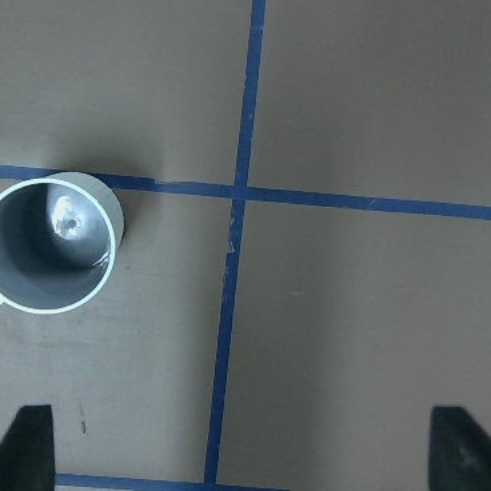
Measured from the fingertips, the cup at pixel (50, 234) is 328 mm away.
